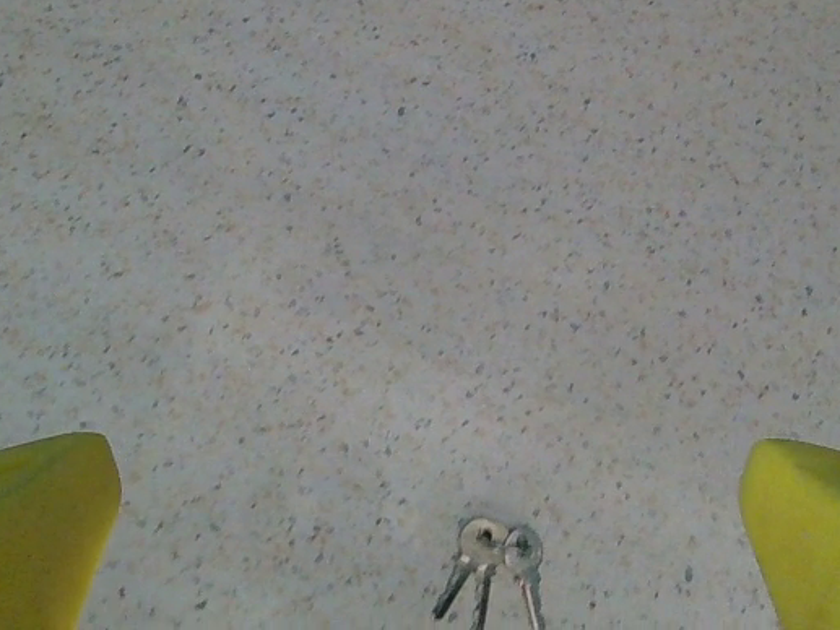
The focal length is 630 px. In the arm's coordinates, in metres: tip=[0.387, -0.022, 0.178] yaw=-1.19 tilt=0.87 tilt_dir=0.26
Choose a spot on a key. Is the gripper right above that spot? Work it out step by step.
Key: pixel (523, 548)
Going straight down, the gripper lands at: (366, 488)
Error right in the image ≈ 0.061 m
Error up in the image ≈ -0.021 m
Image right, in the arm's axes = (cos(yaw), sin(yaw)) = (cos(-1.19), sin(-1.19)) = (0.372, -0.928)
Image up, in the arm's axes = (-sin(yaw), cos(yaw)) = (0.928, 0.372)
Move = error right × image right + error up × image up = 0.061 × (0.372, -0.928) + (-0.021) × (0.928, 0.372) = (0.003, -0.064) m
Goal = tip + move = (0.387, -0.022) + (0.003, -0.064) = (0.390, -0.086) m
Distance to move = √(0.003² + (-0.064)²) = 0.064 m
Lined up (within 0.02 m)? 0.064 ≥ 0.02, so no
